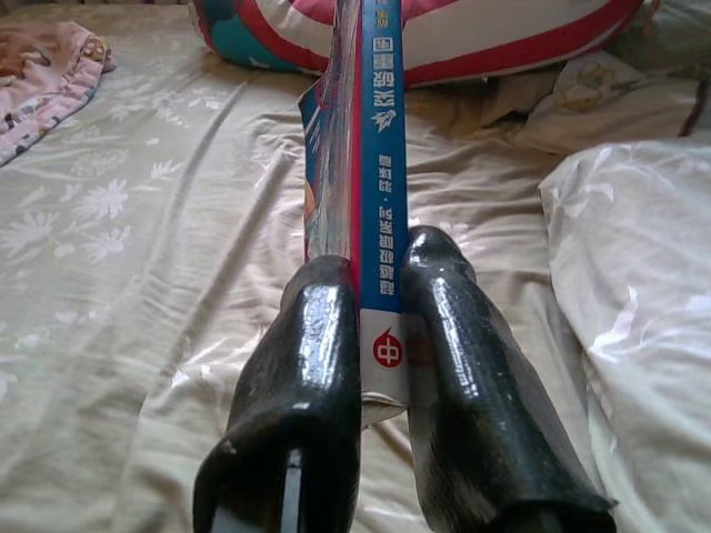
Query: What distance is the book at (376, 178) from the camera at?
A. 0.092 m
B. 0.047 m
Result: A.
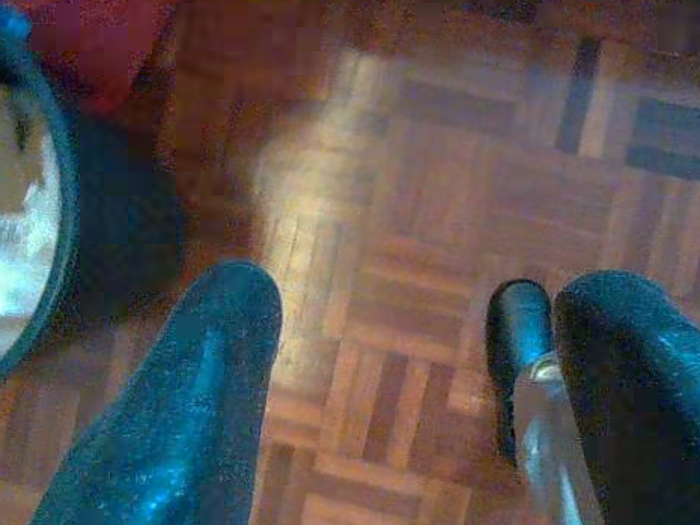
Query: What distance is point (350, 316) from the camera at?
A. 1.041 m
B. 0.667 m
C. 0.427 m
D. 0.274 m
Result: B.
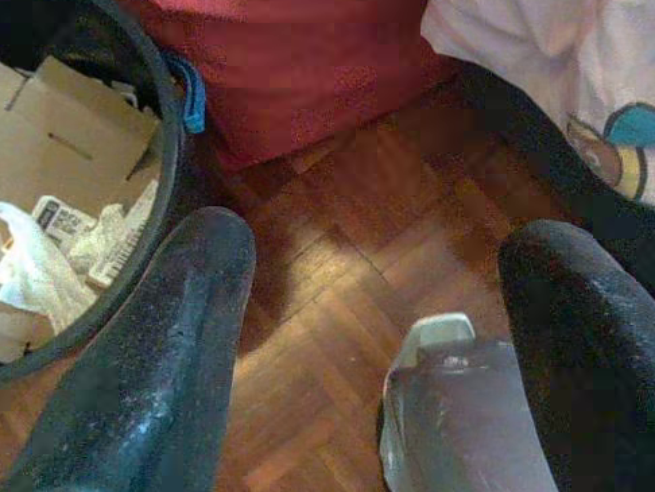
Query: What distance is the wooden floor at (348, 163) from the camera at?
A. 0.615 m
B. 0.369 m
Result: A.
